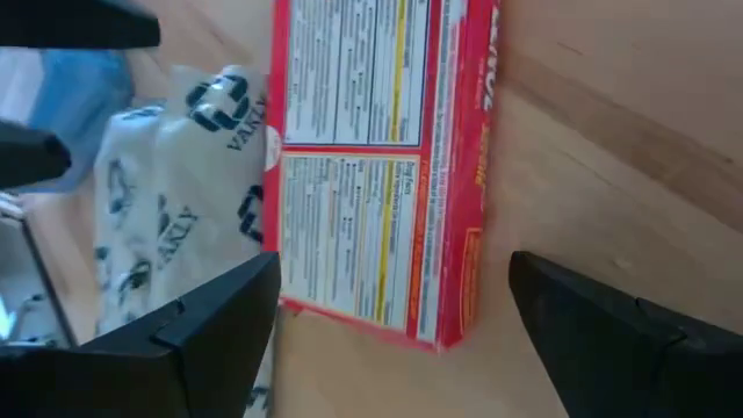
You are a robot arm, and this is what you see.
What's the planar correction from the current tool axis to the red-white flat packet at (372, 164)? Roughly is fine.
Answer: It's 1cm to the left and 3cm up.
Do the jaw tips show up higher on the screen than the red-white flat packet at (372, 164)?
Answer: No.
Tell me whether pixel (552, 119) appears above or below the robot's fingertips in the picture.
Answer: Pixel (552, 119) appears above the robot's fingertips in the picture.
